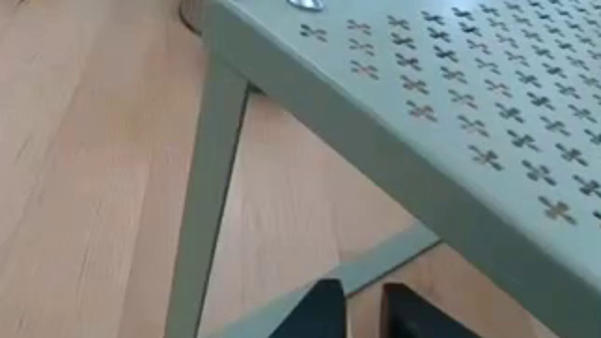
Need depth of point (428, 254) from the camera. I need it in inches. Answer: approximately 11.8 inches
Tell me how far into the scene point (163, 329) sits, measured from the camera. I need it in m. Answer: approximately 0.221 meters
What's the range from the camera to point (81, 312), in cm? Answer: approximately 21.8 centimeters
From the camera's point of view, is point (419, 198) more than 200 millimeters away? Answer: nope
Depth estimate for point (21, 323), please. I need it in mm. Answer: approximately 207 millimeters
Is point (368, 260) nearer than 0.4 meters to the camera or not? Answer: yep
